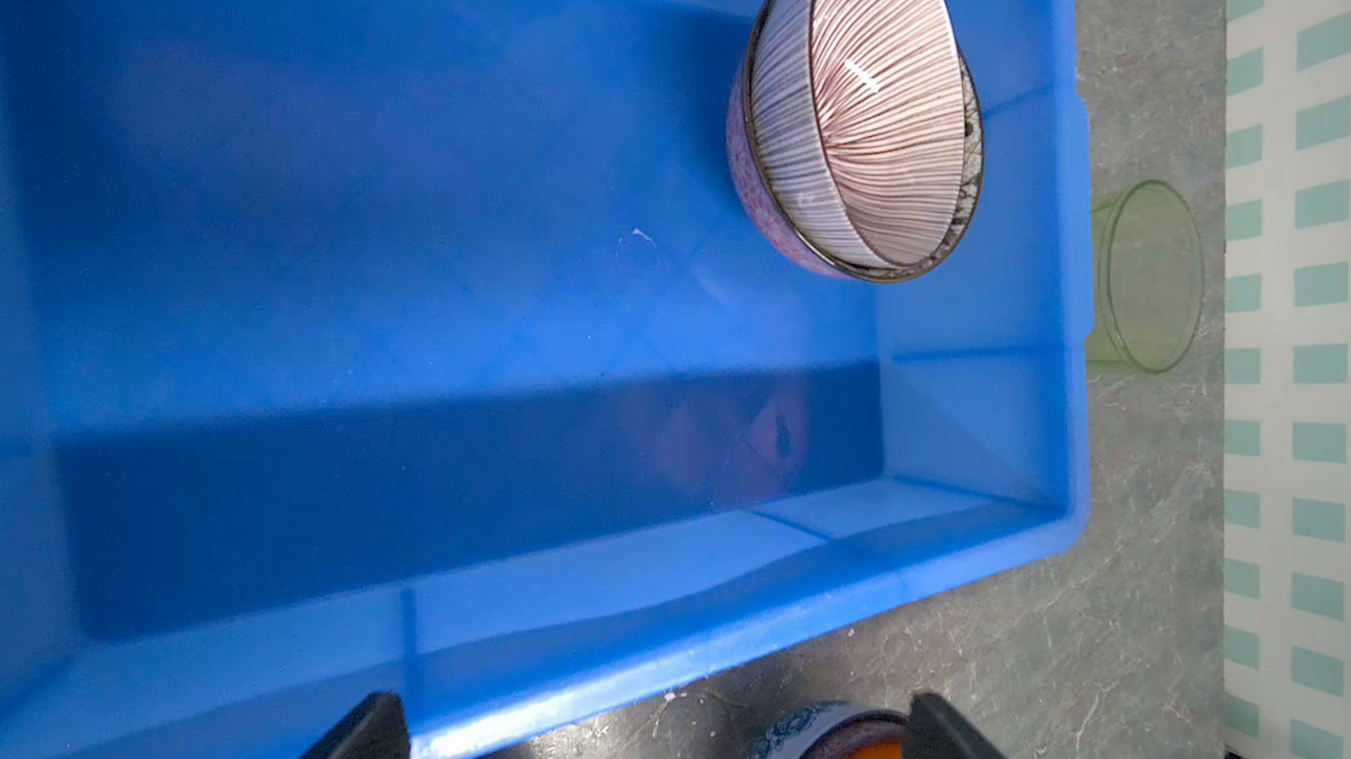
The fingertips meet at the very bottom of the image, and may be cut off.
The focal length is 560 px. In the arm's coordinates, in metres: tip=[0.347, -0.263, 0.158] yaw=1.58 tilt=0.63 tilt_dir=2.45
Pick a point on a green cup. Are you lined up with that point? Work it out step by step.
Green cup: pixel (1135, 249)
Where the gripper would land, going straight down: (493, 547)
Error right in the image ≈ 0.263 m
Error up in the image ≈ 0.117 m
Image right, in the arm's axes = (cos(yaw), sin(yaw)) = (cos(1.58), sin(1.58)) = (-0.009, 1.000)
Image up, in the arm's axes = (-sin(yaw), cos(yaw)) = (-1.000, -0.009)
Move = error right * image right + error up * image up = 0.263 * (-0.009, 1.000) + 0.117 * (-1.000, -0.009) = (-0.119, 0.262) m
Target = tip + move = (0.347, -0.263) + (-0.119, 0.262) = (0.228, -0.001) m
Distance to move = sqrt((-0.119)^2 + 0.262^2) = 0.288 m
Lined up (within 0.02 m)? 0.288 >= 0.02, so no
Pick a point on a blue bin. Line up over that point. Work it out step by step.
Blue bin: pixel (347, 374)
Where the gripper would land, going straight down: (493, 547)
Error right in the image ≈ -0.050 m
Error up in the image ≈ 0.062 m
Image right, in the arm's axes = (cos(yaw), sin(yaw)) = (cos(1.58), sin(1.58)) = (-0.009, 1.000)
Image up, in the arm's axes = (-sin(yaw), cos(yaw)) = (-1.000, -0.009)
Move = error right * image right + error up * image up = -0.050 * (-0.009, 1.000) + 0.062 * (-1.000, -0.009) = (-0.062, -0.051) m
Target = tip + move = (0.347, -0.263) + (-0.062, -0.051) = (0.285, -0.314) m
Distance to move = sqrt((-0.062)^2 + (-0.051)^2) = 0.080 m
Lined up already (within 0.02 m)? 0.080 >= 0.02, so no
